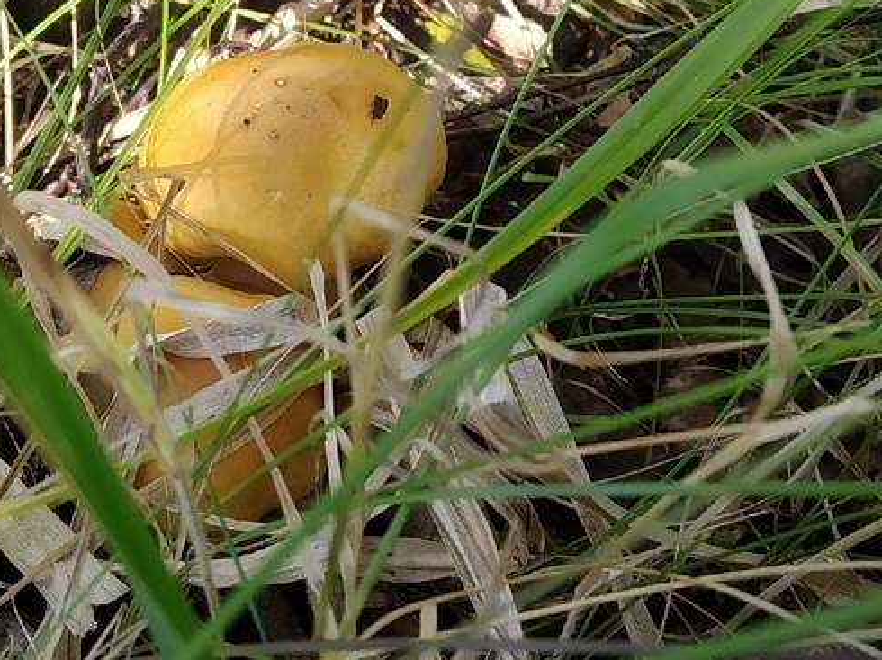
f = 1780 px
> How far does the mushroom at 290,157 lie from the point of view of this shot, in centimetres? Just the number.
33.1
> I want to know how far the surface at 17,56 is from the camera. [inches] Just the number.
16.5
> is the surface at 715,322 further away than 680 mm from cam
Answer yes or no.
no
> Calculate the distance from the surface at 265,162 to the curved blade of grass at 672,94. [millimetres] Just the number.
86
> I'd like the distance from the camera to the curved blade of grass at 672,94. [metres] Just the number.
0.278
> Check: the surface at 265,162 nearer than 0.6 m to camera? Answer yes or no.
yes
